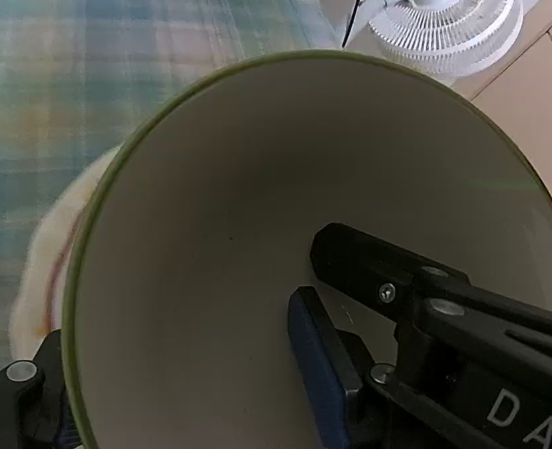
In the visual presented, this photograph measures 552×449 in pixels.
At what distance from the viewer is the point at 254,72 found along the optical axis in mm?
91

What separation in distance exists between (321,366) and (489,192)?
70mm

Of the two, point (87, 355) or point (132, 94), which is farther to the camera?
point (132, 94)

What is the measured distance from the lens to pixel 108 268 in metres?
0.070

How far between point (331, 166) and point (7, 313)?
6.51 inches

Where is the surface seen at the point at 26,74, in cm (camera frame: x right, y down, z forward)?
(-15.5, -9.3, 21.0)

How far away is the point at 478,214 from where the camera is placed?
11.5cm

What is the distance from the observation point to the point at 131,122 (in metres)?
0.232

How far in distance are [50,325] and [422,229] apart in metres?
0.137

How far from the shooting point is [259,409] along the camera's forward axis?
107 millimetres

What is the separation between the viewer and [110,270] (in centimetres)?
7.1

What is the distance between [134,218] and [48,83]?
0.651ft

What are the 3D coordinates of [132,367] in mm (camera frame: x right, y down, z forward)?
(-28, 30, 77)

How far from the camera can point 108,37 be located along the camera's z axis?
0.247 metres

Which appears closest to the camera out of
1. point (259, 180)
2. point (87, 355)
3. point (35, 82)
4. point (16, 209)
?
point (87, 355)

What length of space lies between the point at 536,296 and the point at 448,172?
0.047 meters

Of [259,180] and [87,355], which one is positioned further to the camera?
[259,180]

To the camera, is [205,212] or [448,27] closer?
[205,212]

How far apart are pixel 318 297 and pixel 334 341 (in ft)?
0.070

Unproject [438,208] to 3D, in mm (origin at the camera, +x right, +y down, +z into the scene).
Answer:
(51, -4, 122)

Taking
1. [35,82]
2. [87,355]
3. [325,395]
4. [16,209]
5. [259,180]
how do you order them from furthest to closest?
[35,82]
[16,209]
[259,180]
[325,395]
[87,355]

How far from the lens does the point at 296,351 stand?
0.114 meters

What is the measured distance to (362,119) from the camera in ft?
0.371
